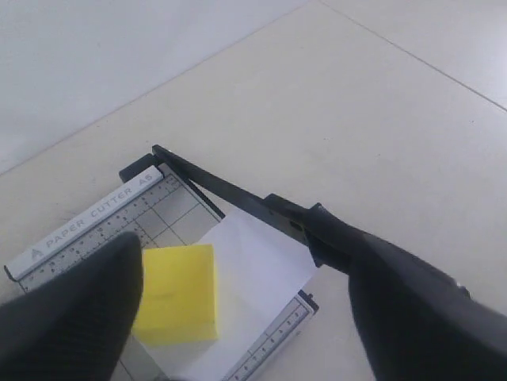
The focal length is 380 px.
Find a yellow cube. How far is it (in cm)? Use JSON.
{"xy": [177, 313], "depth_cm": 27.5}
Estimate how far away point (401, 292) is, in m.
0.088
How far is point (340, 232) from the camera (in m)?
0.236
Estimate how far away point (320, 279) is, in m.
0.386
